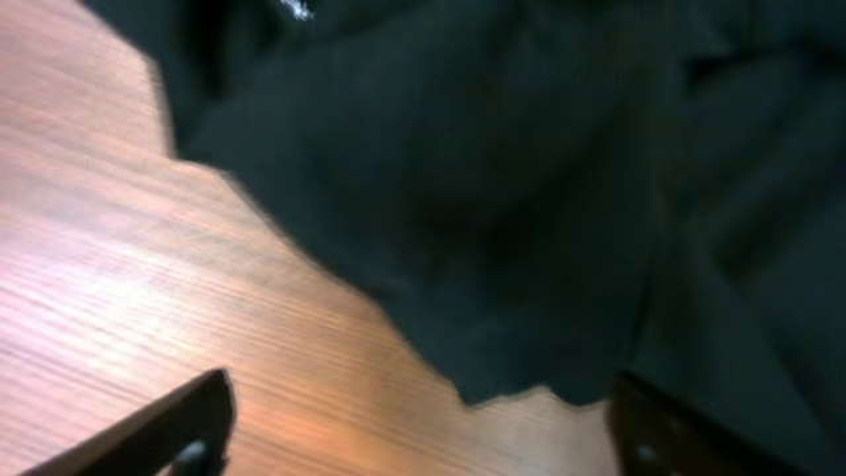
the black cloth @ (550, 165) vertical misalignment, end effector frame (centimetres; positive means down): -3.0
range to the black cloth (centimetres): 14.7
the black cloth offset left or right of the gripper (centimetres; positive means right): 4.4
